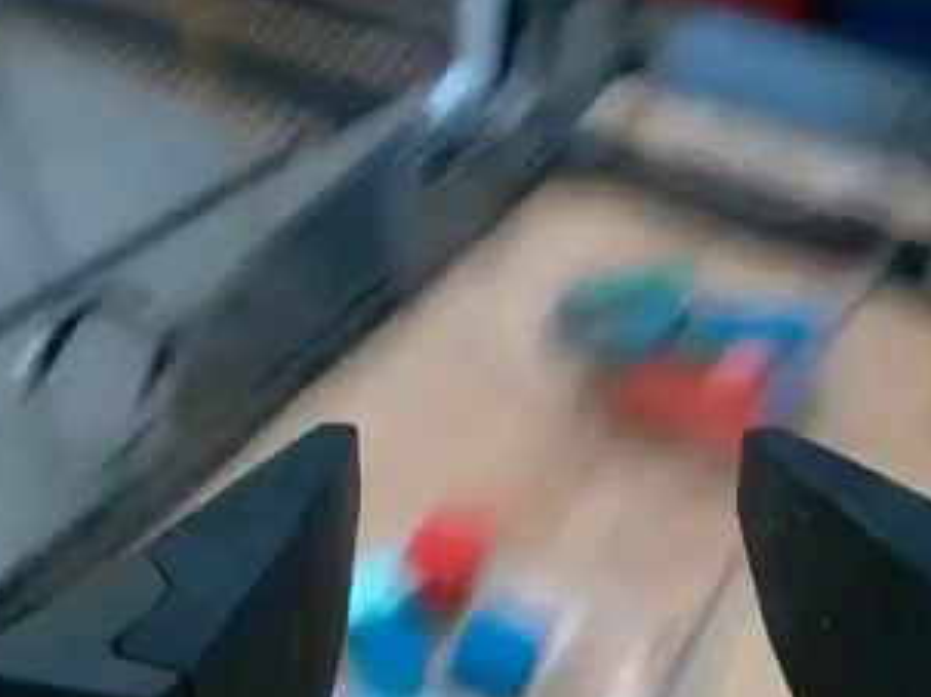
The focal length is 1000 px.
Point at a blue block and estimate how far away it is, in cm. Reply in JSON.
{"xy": [497, 652], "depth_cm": 39.4}
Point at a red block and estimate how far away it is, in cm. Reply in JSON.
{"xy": [451, 547], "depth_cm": 42.9}
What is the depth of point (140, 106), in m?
2.644
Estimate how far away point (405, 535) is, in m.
0.466
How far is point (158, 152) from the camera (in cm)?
245.5
